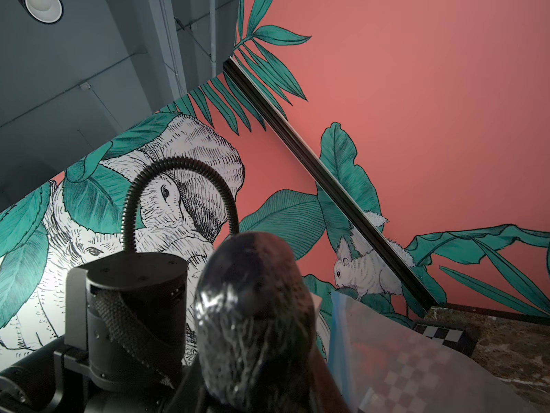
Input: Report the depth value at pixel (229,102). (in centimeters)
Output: 74.6 centimeters
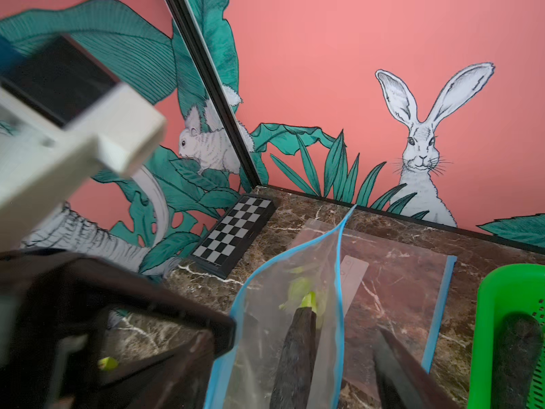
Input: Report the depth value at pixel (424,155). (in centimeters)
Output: 42.7 centimeters
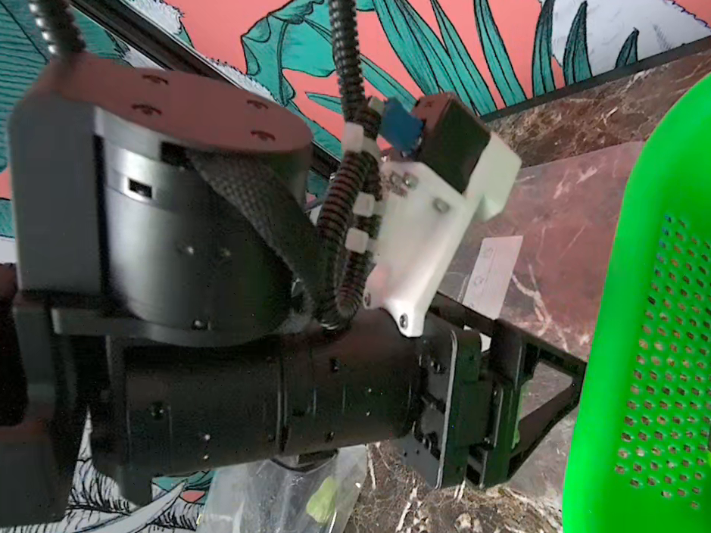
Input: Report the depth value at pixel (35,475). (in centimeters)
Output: 14.6 centimeters
